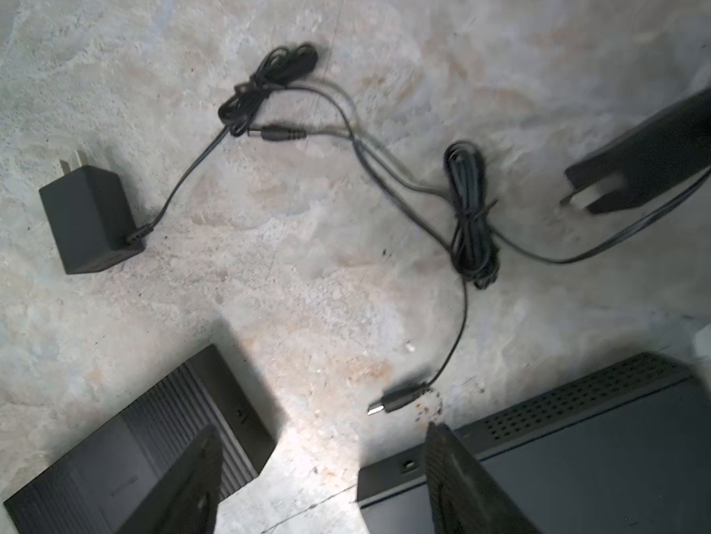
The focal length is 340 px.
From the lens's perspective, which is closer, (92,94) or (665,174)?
(665,174)

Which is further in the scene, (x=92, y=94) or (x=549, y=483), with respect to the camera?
(x=92, y=94)

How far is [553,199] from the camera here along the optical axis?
0.604ft

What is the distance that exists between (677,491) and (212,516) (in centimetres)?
19.0

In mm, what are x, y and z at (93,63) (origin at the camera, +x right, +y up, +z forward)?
(-167, 121, 195)

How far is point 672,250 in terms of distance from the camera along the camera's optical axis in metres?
0.182

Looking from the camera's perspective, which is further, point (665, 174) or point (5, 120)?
point (5, 120)

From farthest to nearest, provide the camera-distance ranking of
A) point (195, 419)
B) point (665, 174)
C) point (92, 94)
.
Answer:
point (92, 94) > point (195, 419) > point (665, 174)

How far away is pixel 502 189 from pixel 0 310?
31.9cm

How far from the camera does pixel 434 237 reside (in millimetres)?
187

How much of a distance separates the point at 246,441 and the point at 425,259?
5.08 inches

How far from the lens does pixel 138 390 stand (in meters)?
0.200

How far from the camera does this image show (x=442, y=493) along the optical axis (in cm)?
7.5

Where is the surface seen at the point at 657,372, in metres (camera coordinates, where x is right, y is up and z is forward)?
(0.131, -0.043, 0.165)

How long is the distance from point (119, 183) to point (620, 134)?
0.903ft

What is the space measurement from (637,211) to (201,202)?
23.2cm

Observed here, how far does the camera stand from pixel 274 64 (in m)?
0.178

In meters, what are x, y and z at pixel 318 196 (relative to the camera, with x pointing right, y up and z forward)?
(-0.021, 0.038, 0.191)

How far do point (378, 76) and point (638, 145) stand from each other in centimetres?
12.1

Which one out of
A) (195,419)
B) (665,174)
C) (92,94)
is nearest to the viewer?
(665,174)

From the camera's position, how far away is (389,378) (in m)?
0.192

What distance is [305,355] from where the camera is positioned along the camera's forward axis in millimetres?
194

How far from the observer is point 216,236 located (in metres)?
0.195
